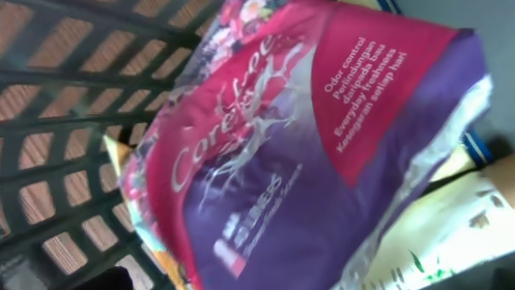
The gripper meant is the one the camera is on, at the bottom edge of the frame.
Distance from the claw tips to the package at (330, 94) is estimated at 2.6 in.
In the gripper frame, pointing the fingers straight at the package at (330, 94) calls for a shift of 0.4 in to the right and 1.7 in up.
